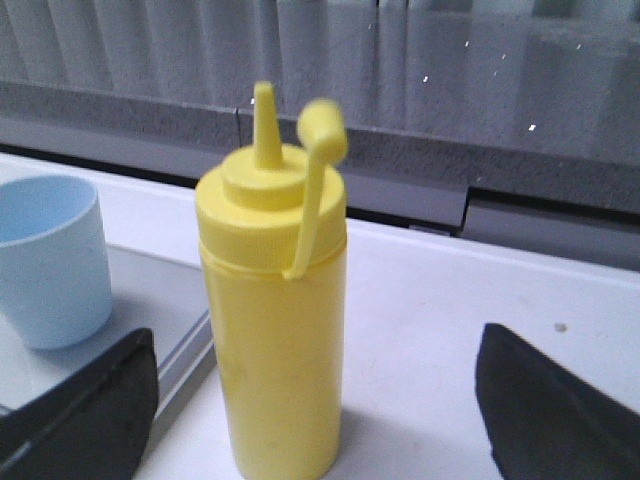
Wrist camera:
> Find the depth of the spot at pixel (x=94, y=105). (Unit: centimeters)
I'd estimate 52.5 centimeters.
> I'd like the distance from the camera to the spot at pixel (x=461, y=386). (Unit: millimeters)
Depth: 317 millimeters.
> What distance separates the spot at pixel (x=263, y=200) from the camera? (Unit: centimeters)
Close to 17.7 centimeters.
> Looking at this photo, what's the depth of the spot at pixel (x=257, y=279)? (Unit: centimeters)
It's about 18.1 centimeters away.
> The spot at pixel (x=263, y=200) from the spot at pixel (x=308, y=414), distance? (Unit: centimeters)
approx 10.8 centimeters
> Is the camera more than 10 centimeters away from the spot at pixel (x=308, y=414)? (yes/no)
Yes.
